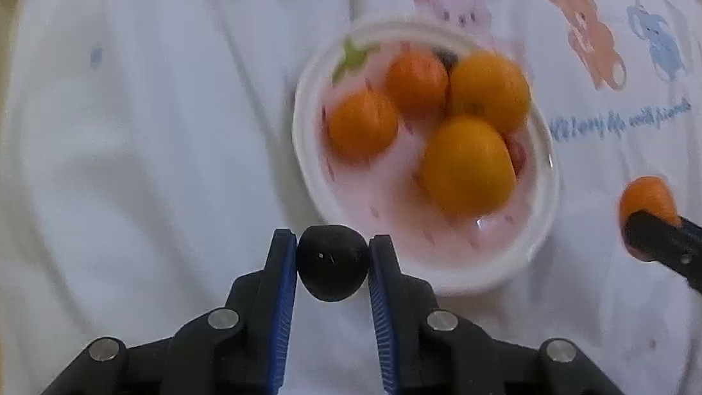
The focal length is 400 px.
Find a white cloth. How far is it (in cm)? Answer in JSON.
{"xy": [174, 93], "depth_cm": 21.9}
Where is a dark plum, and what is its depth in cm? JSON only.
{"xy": [332, 261], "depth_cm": 11.3}
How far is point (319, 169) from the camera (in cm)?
22.6
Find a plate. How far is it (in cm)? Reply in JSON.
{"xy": [534, 247], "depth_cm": 22.9}
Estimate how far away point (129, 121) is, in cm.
19.5
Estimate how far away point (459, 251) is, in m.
0.239
